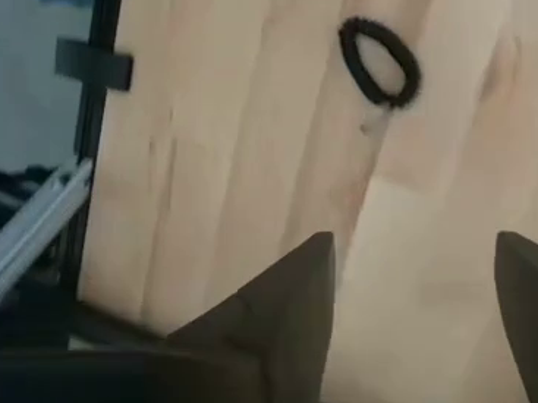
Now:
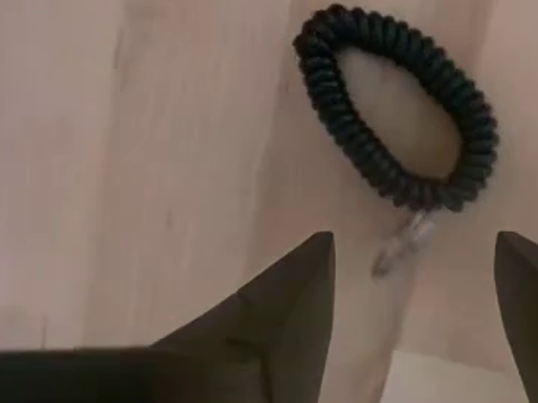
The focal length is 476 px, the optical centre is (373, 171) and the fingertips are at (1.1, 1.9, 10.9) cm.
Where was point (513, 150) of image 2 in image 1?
[430, 85]
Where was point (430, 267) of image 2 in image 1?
[390, 136]
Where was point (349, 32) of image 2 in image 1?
[361, 28]
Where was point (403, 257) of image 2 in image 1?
[377, 127]
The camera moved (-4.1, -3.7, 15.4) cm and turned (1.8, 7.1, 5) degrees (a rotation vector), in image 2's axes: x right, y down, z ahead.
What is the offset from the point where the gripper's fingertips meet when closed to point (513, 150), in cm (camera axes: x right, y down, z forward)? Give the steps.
Same point in image 1: (430, 85)
Lens distortion: small
Without the rotation = (430, 85) rotated by (-1.8, -7.1, -5) degrees = (364, 99)
Parallax in x = 364 - 513 = -149 px
Pixels from centre = 364 - 373 = -9 px
Depth = (focal length · move right - pixels from centre · move ahead) / parallax = (476 · (-4.1) - (-9) · 15.4) / (-149) = (-1951.6 - (-138.6)) / (-149) = -1813 / (-149) = 12.2 cm
Right of the camera = (x - centre x) · depth / focal length = (513 - 373) · 12.2 / 476 = 3.6 cm
Down from the camera = (y - centre y) · depth / focal length = (150 - 171) · 12.2 / 476 = -0.5 cm
Offset = (right, down, depth) - fingertips = (3.6, -0.5, 12.2) - (1.1, 1.9, 10.9) = (2.5, -2.4, 1.3) cm
Would the fingertips close on that exact spot? no
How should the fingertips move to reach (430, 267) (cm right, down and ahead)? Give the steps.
Same point in image 1: (390, 136)
Lens distortion: small
Without the rotation = (390, 136) rotated by (-1.8, -7.1, -5) degrees = (329, 152)
Parallax in y = 152 - 267 = -115 px
Pixels from centre = 152 - 171 = -19 px
Depth = (focal length · move down - pixels from centre · move ahead) / parallax = (476 · (-3.7) - (-19) · 15.4) / (-115) = (-1761.2 - (-292.6)) / (-115) = -1468.6 / (-115) = 12.8 cm
Right of the camera = (x - centre x) · depth / focal length = (430 - 373) · 12.8 / 476 = 1.5 cm
Down from the camera = (y - centre y) · depth / focal length = (267 - 171) · 12.8 / 476 = 2.6 cm
Offset = (right, down, depth) - fingertips = (1.5, 2.6, 12.8) - (1.1, 1.9, 10.9) = (0.4, 0.7, 1.9) cm
Would the fingertips close on that exact spot? no
